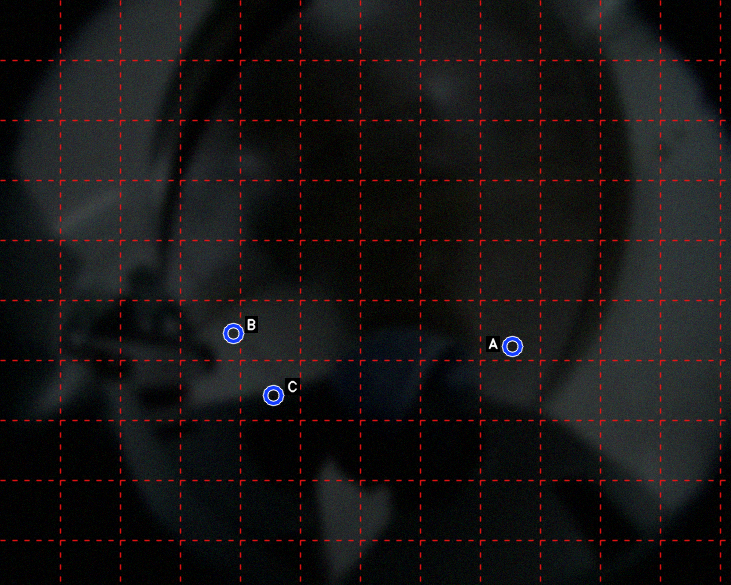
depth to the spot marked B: 22.3 cm
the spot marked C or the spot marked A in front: The spot marked C
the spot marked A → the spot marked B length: 32.6 cm
